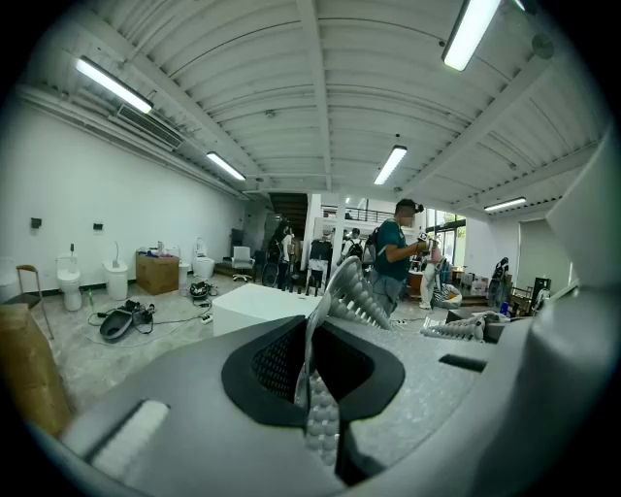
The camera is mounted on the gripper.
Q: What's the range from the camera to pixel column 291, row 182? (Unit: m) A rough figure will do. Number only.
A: 3.89
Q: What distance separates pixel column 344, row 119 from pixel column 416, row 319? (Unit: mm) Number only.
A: 3587
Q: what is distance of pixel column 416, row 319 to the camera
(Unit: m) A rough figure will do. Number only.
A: 2.28
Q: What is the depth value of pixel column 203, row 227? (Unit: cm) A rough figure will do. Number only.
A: 356
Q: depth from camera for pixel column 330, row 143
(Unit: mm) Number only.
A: 2118
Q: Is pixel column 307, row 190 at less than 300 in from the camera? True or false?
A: True
